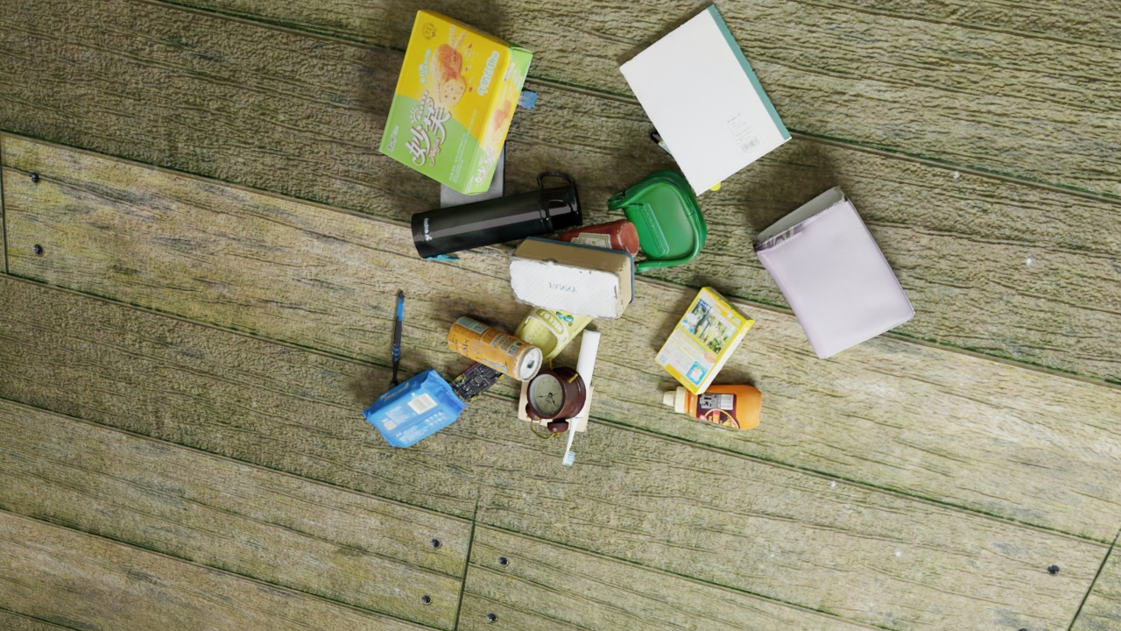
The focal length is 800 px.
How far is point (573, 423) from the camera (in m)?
1.281
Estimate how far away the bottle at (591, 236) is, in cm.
116.5
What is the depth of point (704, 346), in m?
1.177
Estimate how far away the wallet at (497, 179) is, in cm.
119.7
